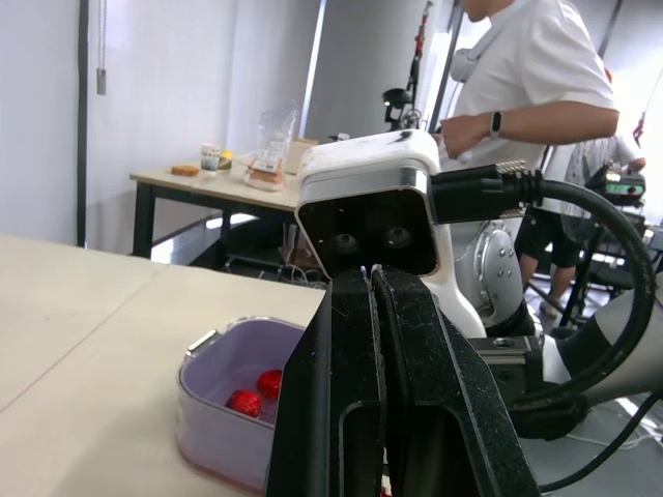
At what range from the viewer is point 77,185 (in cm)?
110.0

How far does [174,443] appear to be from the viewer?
0.335 m

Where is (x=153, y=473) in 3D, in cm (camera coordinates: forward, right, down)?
(30.7, -13.7, 17.3)

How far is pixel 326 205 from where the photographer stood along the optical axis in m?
0.130

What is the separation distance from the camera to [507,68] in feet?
3.067

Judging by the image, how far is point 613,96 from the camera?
2.856 feet

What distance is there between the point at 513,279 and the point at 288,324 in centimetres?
23.4

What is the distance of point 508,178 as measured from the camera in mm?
129

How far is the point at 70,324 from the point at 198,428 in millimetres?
271

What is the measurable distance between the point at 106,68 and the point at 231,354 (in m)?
1.096

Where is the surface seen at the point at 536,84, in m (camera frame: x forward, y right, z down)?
(0.903, 0.452, -0.363)

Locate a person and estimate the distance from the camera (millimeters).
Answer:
(539, 93), 902 millimeters

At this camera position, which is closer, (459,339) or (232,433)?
(459,339)

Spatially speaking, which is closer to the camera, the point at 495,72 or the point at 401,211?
the point at 401,211

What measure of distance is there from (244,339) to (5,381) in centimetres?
21.9

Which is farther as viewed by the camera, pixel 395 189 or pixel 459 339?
pixel 395 189

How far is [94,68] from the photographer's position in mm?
1092

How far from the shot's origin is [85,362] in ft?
1.363
